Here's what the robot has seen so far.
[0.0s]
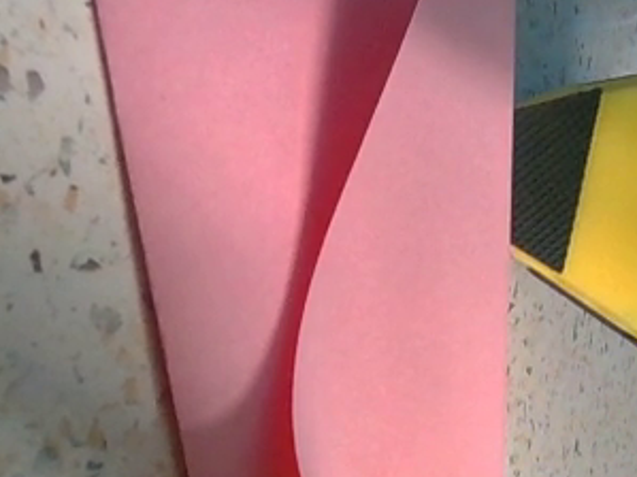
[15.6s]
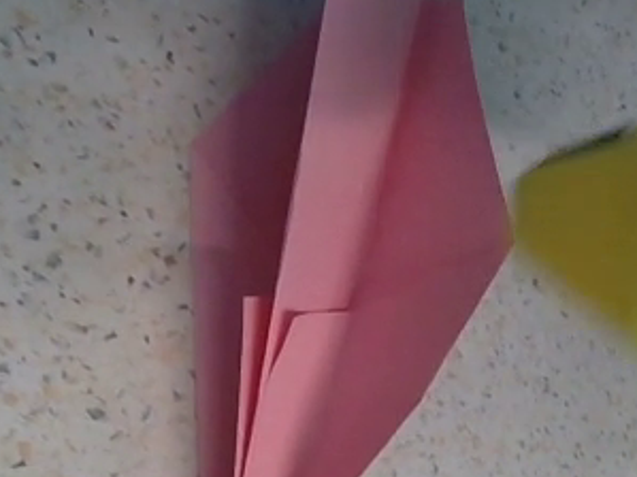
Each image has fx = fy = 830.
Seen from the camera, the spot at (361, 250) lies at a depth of 22.5 cm.
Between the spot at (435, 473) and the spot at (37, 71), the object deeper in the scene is the spot at (435, 473).
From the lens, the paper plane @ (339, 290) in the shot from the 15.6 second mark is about 22.1 cm away.
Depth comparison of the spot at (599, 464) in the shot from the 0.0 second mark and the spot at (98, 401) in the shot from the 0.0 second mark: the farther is the spot at (599, 464) in the shot from the 0.0 second mark.
